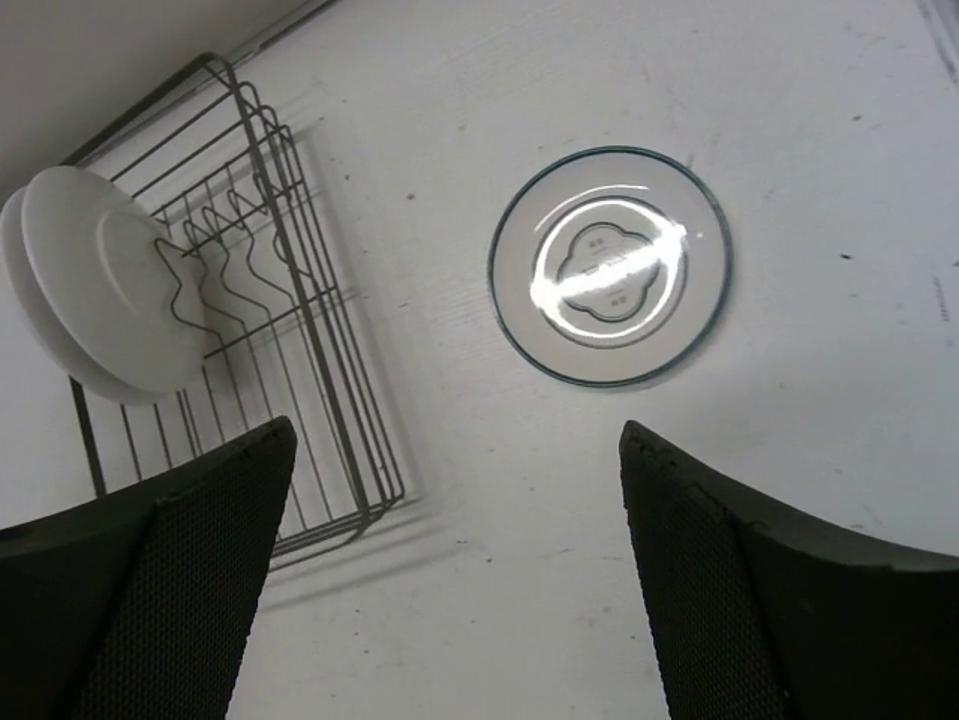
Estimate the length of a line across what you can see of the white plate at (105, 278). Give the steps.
Actual size: about 19.3 cm
Opposite edges: (49, 170), (179, 387)
Size in the image = sqrt((179 - 49)^2 + (387 - 170)^2) = 253 px
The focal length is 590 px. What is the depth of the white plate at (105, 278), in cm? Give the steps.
Depth = focal length * actual size / size in the image = 590 * 19.3 / 253 = 45.0 cm
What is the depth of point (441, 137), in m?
0.514
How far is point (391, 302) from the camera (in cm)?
52.4
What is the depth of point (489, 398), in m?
0.485
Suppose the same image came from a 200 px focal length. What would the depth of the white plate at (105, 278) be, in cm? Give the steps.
Depth = focal length * actual size / size in the image = 200 * 19.3 / 253 = 15.3 cm
